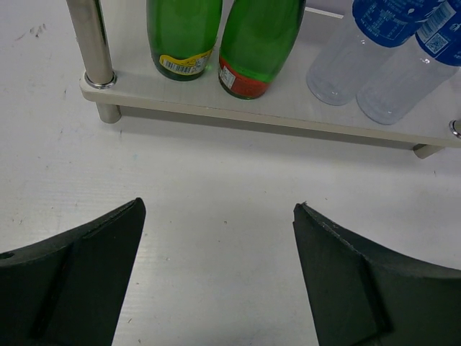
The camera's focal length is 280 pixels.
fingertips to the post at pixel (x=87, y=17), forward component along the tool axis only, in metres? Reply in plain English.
Counting only the direction the gripper points, the post at pixel (x=87, y=17) is ahead of the jaw tips by 0.151 metres.

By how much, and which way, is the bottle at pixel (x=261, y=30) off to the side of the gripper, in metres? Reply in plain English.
The sideways correction needed to align the end effector with the bottle at pixel (x=261, y=30) is 0.032 metres right.

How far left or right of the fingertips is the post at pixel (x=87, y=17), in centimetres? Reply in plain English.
With respect to the gripper tips, the lateral displacement of the post at pixel (x=87, y=17) is 10.7 centimetres left.

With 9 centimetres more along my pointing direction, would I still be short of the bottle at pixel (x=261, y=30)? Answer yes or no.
Yes

